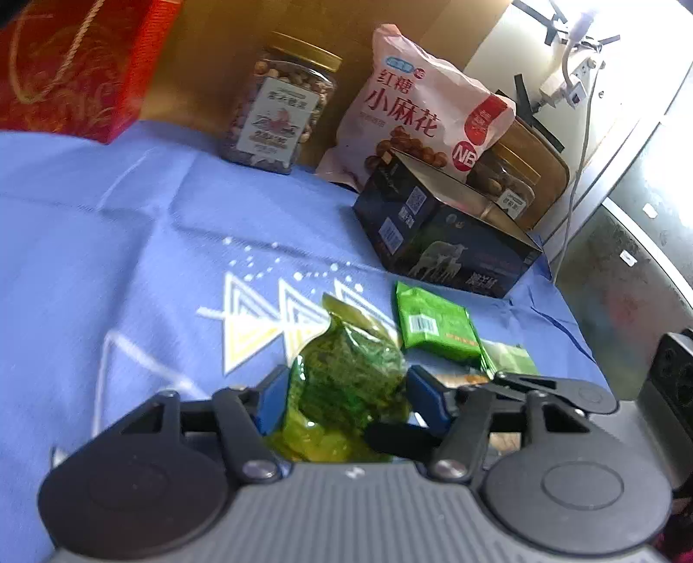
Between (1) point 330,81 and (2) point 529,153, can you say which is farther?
(2) point 529,153

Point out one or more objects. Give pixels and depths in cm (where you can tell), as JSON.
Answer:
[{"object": "clear green snack pouch", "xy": [346, 373]}, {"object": "nut jar", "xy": [281, 104], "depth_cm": 28.7}, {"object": "pink snack bag", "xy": [424, 108], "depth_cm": 35.1}, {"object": "flat green packet", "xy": [438, 328], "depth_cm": 23.9}, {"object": "red gift bag", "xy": [74, 65]}]

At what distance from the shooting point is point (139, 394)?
11.1 centimetres

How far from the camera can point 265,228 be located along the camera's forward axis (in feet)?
0.803

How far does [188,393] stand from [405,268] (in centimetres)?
22.5

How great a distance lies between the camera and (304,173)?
1.286 feet

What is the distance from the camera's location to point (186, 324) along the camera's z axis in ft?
0.492

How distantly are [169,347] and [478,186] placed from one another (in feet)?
1.548

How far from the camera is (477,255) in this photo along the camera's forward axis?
1.039 ft

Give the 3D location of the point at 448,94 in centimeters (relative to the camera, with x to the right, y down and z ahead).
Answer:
(12.4, -26.7, 35.2)

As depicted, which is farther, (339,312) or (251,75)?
(251,75)

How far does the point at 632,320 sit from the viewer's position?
18.41 inches

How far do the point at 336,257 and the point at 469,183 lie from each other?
0.319 m

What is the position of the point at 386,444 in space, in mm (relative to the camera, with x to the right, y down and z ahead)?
(14, 66, 134)

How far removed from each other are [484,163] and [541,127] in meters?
0.188

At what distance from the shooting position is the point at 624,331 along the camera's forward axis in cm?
48.1

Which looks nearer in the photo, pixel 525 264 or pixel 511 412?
pixel 511 412

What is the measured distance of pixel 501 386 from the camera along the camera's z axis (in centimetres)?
18.1
